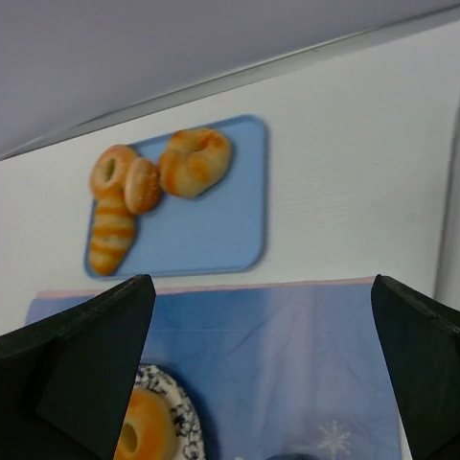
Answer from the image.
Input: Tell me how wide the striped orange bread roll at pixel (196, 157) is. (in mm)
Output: 98
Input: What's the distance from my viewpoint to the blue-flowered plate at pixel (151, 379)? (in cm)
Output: 47.1
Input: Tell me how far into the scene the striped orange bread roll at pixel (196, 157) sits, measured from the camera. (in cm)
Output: 50.1
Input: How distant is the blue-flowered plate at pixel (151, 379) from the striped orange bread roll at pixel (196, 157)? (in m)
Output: 0.289
